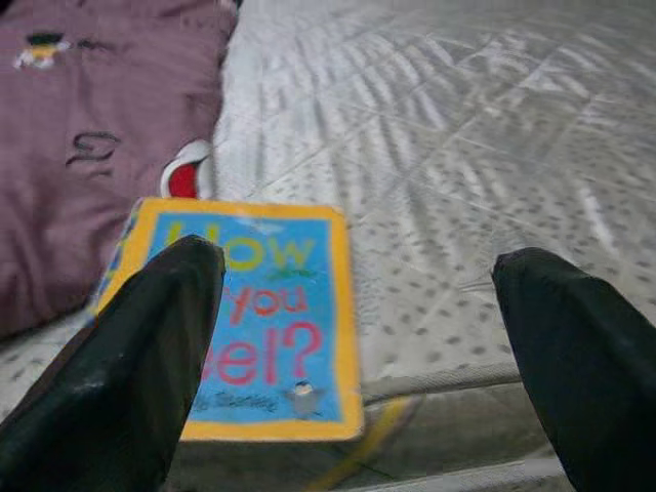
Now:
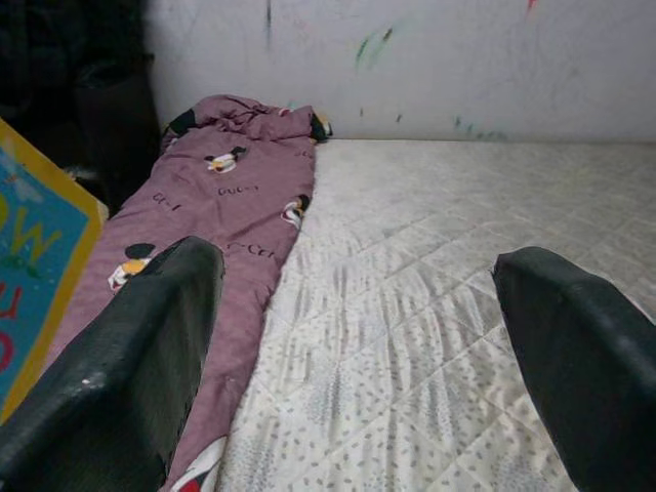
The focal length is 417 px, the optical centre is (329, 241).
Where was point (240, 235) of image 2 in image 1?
[170, 16]
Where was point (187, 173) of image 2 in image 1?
out of view
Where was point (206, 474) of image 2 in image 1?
[197, 161]
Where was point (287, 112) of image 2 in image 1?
out of view
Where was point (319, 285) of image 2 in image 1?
[273, 51]
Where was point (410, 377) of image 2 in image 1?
[390, 96]
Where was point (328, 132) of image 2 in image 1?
out of view
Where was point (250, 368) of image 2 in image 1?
[218, 103]
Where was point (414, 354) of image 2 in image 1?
[389, 82]
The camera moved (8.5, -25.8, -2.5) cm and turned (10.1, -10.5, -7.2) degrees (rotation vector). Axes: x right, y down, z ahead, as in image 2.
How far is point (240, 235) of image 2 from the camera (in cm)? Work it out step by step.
Match in image 1: (170, 16)
Lens distortion: small
Corrected for the turn = (170, 16) rotated by (-10.1, 10.5, 7.2) degrees = (282, 100)
Disparity in y = 100 - 235 = -135 px
Pixels from centre = 100 - 241 = -141 px
Depth = (focal length * move down - pixels from centre * move ahead) / disparity = (417 * (-25.8) - (-141) * (-2.5)) / (-135) = (-10758.6 - 352.5) / (-135) = -11111.1 / (-135) = 82.3 cm
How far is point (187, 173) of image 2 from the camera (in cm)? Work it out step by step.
Match in image 1: out of view, so can't triangulate
Estimated depth ≈ 103.8 cm
